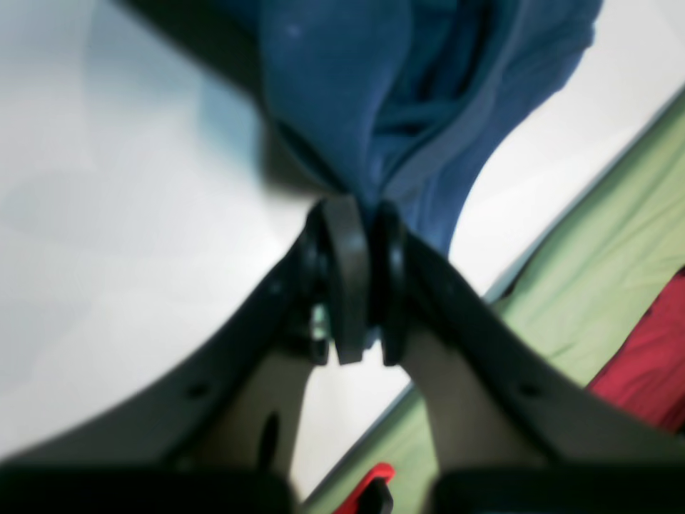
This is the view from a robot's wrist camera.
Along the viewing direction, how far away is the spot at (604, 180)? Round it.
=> ~27 cm
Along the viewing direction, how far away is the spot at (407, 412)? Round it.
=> ~28 cm
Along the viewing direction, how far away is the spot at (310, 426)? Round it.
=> ~24 cm
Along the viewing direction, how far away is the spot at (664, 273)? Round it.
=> ~37 cm
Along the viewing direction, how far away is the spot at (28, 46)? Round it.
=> ~11 cm
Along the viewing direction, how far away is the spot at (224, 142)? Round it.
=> ~14 cm
